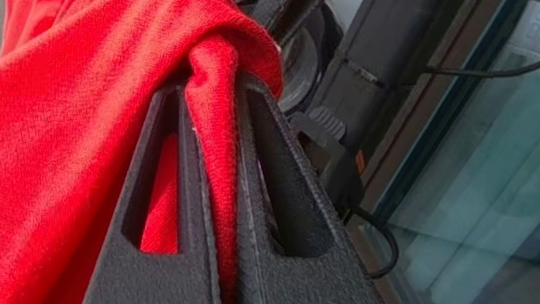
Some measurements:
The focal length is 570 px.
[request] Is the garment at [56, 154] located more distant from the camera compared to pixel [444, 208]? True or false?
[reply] False.
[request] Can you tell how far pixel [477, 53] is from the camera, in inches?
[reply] 63.5 in.
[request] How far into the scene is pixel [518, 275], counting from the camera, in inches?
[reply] 57.6 in.
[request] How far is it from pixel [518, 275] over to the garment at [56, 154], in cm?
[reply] 149.8 cm.
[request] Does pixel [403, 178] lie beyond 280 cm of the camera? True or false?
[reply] False.
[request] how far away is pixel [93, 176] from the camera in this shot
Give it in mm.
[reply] 123 mm.
